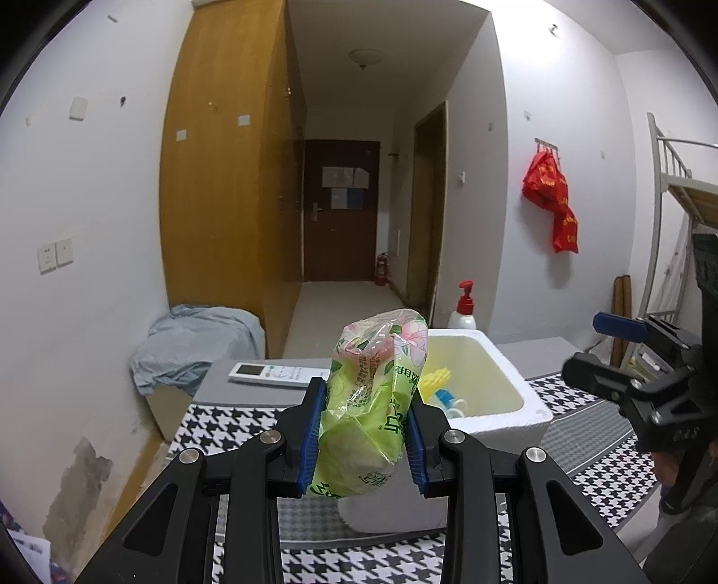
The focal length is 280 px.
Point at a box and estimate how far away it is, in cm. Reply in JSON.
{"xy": [507, 395], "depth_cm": 22.1}
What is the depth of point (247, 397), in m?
0.431
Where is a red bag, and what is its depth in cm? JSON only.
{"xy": [552, 202], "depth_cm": 117.1}
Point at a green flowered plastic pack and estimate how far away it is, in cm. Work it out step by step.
Location: (373, 395)
Opposite edges: (327, 396), (407, 412)
Apparent size = sqrt((407 - 327)**2 + (412 - 396)**2) = 82 px
Actual size ~ 3.0 cm
Depth = focal length * actual size / apparent size = 280 * 3.0 / 82 = 10.2 cm
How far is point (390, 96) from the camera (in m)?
2.693
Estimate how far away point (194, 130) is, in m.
0.992
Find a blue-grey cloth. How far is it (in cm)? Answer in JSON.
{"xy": [193, 346], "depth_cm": 101.7}
